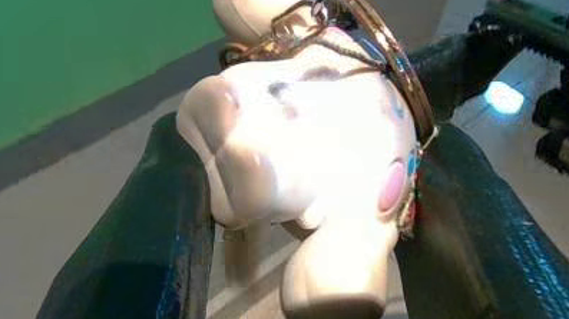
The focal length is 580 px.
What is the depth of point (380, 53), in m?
0.094
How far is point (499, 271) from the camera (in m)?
0.065
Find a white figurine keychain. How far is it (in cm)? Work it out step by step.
Pixel: (310, 132)
Endpoints: (179, 113), (414, 182)
Size in pixels = sqrt((414 - 179)^2 + (182 - 113)^2) = 245 px
Real size: about 3.6 cm
Distance = focal length * real size / size in pixels = 580 * 3.6 / 245 = 8.5 cm
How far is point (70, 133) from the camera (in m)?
0.409
